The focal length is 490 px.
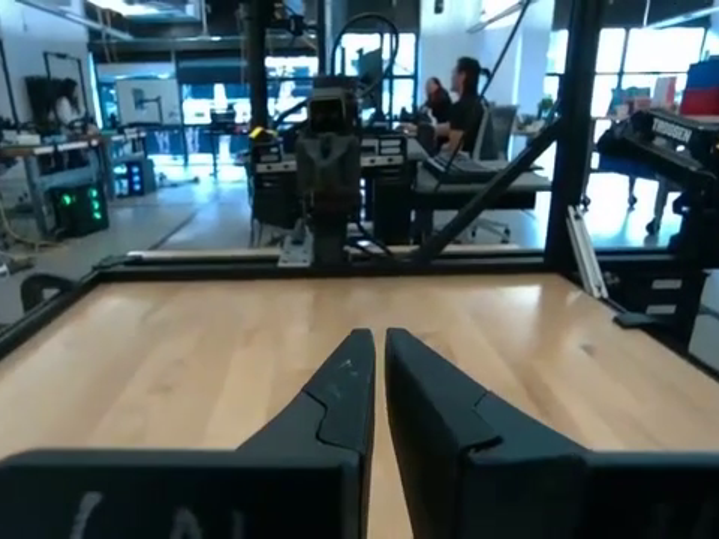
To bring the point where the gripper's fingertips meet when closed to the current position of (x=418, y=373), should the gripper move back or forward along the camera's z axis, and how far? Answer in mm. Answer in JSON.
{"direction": "back", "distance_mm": 28}

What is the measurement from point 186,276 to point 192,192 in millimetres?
5089

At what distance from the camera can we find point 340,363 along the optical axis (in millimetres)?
86

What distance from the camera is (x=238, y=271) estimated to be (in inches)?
29.72

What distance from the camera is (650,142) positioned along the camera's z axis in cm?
80.1

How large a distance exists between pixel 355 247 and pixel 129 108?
5.149 meters

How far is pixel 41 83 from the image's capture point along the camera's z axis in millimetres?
4629

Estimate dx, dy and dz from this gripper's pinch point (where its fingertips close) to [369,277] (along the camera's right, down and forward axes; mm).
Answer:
(10, -7, 657)

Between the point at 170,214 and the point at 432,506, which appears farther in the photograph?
the point at 170,214

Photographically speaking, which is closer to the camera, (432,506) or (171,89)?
(432,506)

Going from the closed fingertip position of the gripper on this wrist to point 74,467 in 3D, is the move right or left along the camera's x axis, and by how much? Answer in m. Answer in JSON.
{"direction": "left", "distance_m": 0.024}

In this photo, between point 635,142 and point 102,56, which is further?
point 102,56

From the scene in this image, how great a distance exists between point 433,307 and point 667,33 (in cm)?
514.9

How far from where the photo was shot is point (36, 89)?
461.8 centimetres

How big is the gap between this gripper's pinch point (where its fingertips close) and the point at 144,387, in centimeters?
41.5

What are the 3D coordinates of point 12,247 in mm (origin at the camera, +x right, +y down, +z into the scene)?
(-2973, -187, 3951)

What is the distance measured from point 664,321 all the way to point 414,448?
34.62 inches

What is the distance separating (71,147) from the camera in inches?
180.71

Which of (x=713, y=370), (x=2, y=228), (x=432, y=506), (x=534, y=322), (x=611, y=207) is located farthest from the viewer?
(x=611, y=207)

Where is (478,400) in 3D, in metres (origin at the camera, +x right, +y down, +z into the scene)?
(0.017, 0.019, 0.073)

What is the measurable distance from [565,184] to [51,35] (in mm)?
5925

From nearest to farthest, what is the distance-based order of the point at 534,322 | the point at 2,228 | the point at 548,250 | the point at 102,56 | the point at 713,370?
the point at 713,370 < the point at 534,322 < the point at 548,250 < the point at 2,228 < the point at 102,56

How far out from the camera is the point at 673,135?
0.777 meters

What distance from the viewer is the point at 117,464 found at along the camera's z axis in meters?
0.035

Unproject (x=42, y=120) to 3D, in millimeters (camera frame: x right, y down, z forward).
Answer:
(-3176, -1495, 4647)

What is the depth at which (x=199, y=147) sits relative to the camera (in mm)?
5262

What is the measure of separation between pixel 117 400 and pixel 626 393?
0.468 meters
